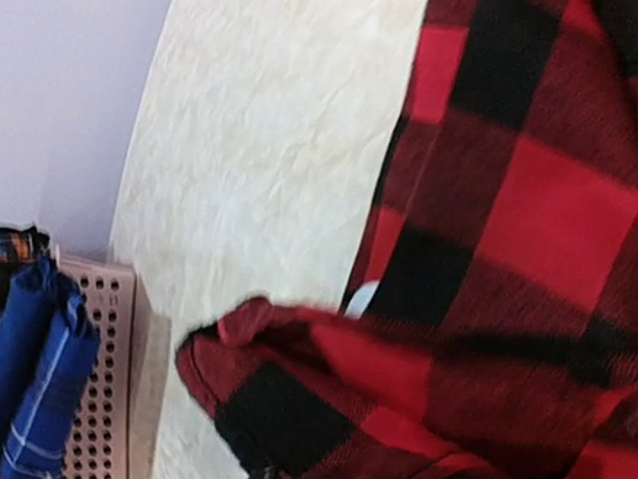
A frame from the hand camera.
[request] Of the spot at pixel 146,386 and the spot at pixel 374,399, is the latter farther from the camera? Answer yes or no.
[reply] no
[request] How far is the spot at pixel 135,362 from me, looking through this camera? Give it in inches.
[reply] Maybe 17.7 inches.
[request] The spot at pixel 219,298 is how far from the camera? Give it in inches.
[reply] Looks like 12.6 inches.
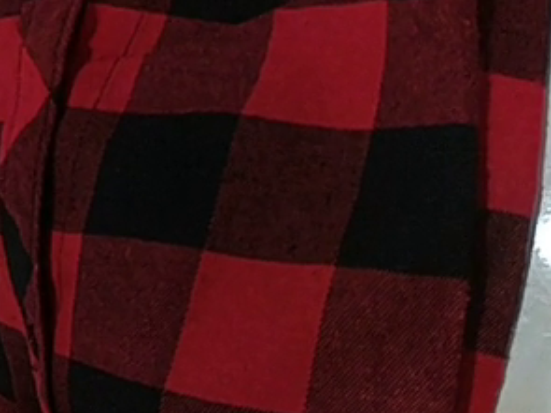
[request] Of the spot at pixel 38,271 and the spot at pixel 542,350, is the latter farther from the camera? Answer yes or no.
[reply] no
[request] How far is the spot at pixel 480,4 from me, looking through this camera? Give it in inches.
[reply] Maybe 6.8 inches.
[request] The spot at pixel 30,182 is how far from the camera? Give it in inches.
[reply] Looks like 7.6 inches.
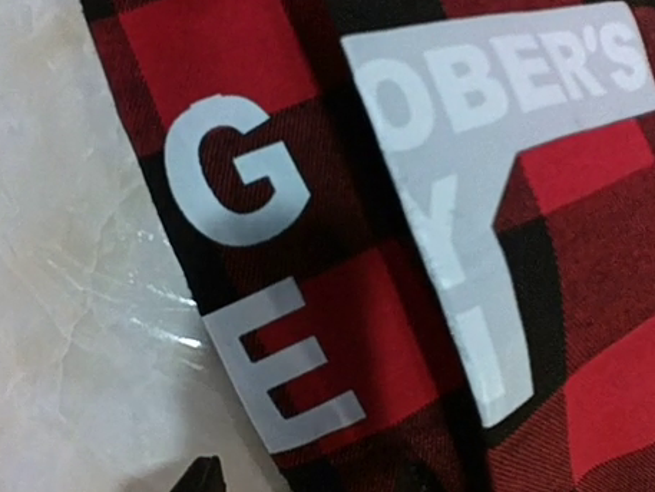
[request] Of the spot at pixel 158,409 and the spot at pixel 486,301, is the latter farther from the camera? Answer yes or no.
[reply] no
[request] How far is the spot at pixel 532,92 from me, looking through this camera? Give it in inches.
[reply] Maybe 3.3 inches.
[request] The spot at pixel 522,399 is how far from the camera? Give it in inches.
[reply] Looks like 3.2 inches.
